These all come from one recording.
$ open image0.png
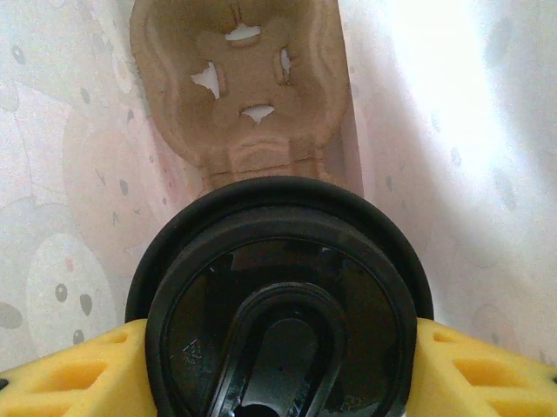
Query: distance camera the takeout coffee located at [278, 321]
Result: 81 millimetres.
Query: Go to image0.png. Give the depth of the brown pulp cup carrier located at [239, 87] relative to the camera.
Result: 218 millimetres.
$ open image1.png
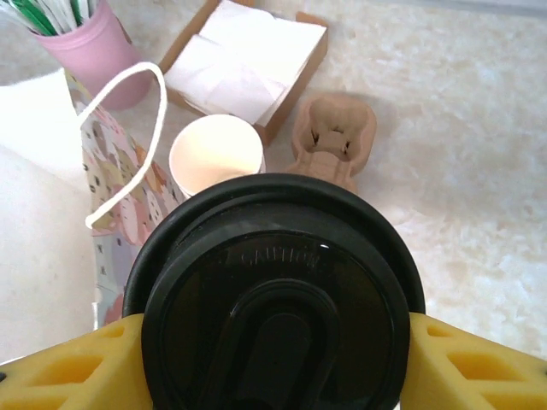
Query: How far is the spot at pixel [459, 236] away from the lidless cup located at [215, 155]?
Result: 343 millimetres.
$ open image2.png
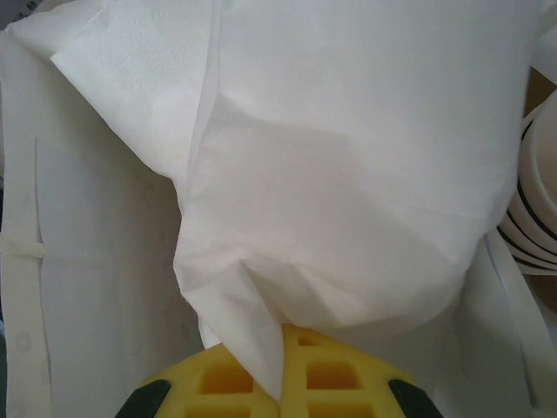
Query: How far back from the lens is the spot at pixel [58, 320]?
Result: 109 millimetres.
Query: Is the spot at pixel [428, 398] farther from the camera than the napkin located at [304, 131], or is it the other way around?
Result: The napkin located at [304, 131].
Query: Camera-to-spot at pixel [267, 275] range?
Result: 83 millimetres.
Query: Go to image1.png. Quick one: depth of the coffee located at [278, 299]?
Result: 81 millimetres.
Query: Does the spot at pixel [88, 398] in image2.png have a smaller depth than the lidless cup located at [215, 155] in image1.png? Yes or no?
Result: Yes.
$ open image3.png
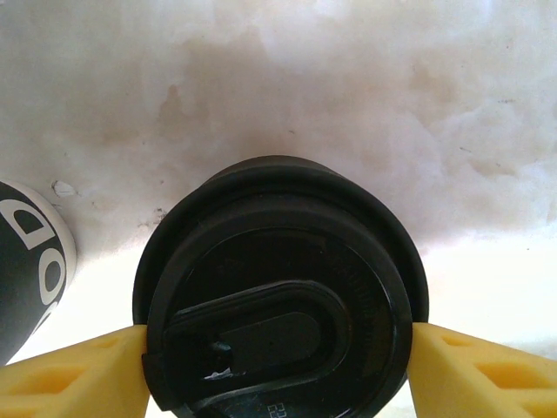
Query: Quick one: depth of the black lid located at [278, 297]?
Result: 85 millimetres.
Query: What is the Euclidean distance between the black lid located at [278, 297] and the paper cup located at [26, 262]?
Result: 83 millimetres.
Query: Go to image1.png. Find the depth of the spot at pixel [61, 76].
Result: 257 millimetres.
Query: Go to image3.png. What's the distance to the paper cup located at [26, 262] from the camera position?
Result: 107 millimetres.
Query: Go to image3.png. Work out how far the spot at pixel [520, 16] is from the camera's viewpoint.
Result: 130 millimetres.
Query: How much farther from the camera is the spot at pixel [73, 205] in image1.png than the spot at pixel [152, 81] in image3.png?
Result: 268 millimetres.
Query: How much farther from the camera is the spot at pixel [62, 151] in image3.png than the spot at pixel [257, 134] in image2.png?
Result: 44 millimetres.
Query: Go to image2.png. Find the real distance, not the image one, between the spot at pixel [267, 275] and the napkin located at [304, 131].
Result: 38 millimetres.
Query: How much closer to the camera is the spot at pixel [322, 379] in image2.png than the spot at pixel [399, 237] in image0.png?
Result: 23 millimetres.
